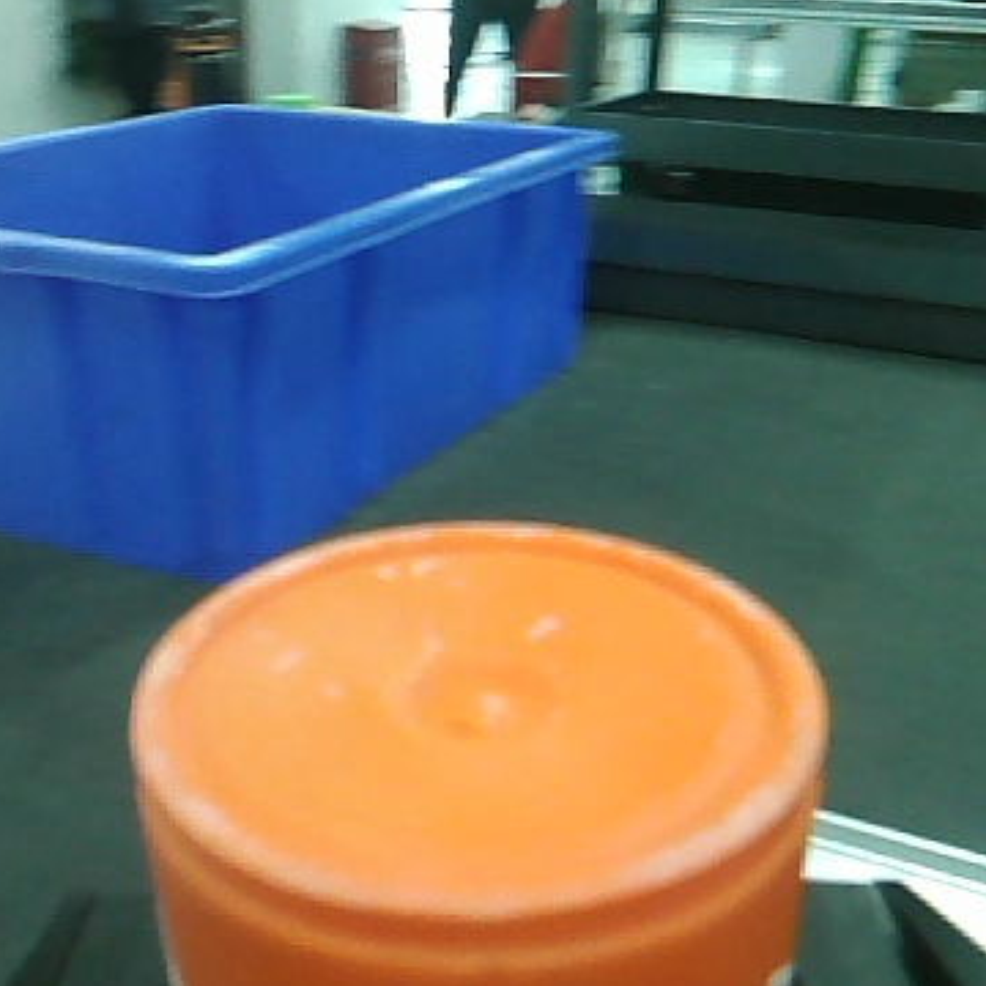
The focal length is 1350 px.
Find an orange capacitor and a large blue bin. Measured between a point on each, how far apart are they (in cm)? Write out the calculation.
Orange capacitor: pixel (480, 776), depth ~ 8.3 cm
Large blue bin: pixel (157, 338), depth ~ 65.4 cm
Difference across the image ~ 20.5 cm
Depth difference = 65.4 - 8.3 = 57.1 cm
Distance = sqrt(difference across the image**2 + depth difference**2) = sqrt(20.5**2 + 57.1**2) = 60.7 cm
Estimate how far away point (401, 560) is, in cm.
10.5
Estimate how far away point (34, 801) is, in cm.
54.5
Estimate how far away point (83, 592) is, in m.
0.712
